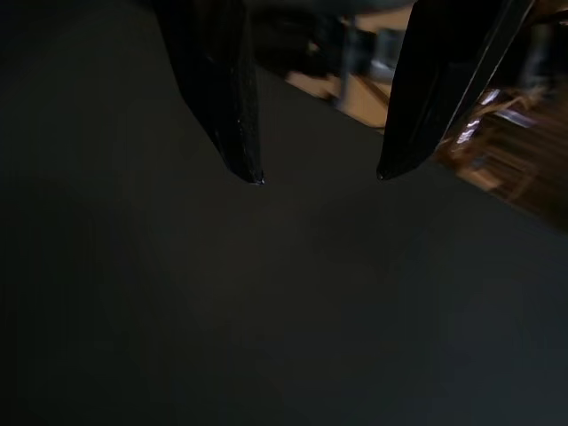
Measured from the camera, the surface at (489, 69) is seven centimetres away.
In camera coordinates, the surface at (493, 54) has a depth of seven centimetres.
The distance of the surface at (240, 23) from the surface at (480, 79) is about five centimetres.
